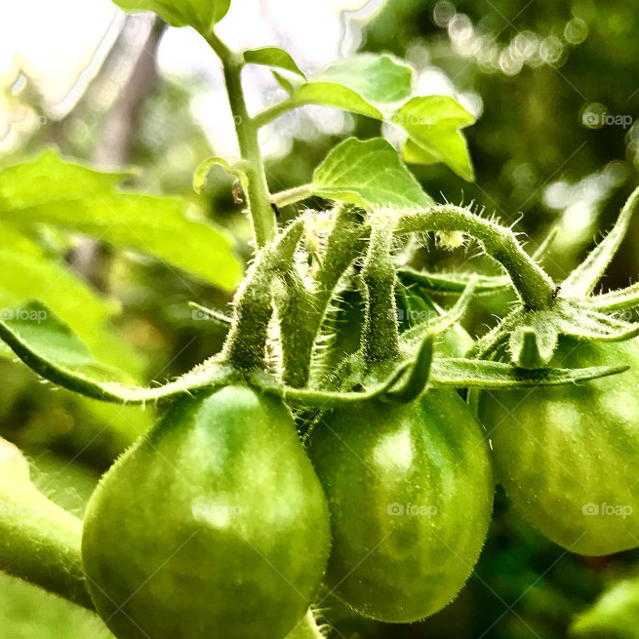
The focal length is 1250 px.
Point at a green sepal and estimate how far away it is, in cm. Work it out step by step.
Position in the image: (511, 375)
Edge pixels: (432, 375), (623, 370)
Apparent span = √((623 − 432)² + (375 − 370)²) = 191 px
Actual span ≈ 2.1 cm
Distance = focal length × actual span ÷ apparent span = 1250 × 2.1 ÷ 191 = 13.7 cm
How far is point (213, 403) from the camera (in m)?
0.132
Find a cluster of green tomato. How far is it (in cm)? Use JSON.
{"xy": [369, 499], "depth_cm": 13.8}
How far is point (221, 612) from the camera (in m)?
0.128
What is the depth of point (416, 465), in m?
0.139
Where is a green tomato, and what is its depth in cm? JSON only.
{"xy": [207, 534], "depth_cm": 12.5}
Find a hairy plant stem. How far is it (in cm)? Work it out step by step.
Position in the image: (248, 145)
Edge pixels: (217, 35), (269, 240)
Apparent span = √((269 − 217)² + (240 − 35)²) = 211 px
Actual span ≈ 2.8 cm
Distance = focal length × actual span ÷ apparent span = 1250 × 2.8 ÷ 211 = 16.6 cm
